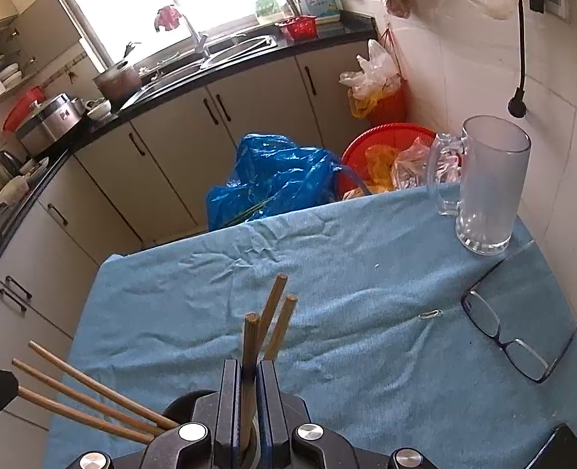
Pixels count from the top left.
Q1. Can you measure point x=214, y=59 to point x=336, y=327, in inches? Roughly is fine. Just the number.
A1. 55

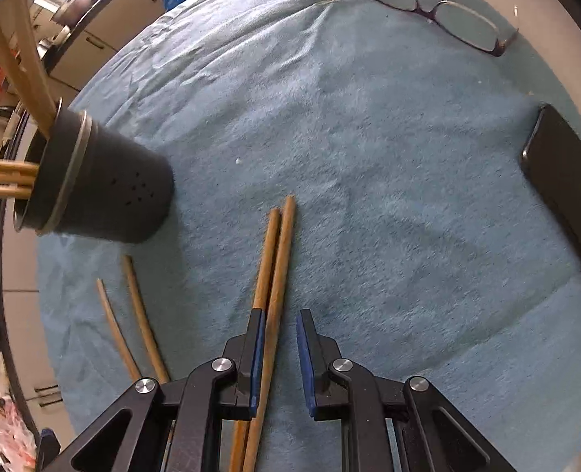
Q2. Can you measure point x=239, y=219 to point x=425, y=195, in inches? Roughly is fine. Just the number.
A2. 4

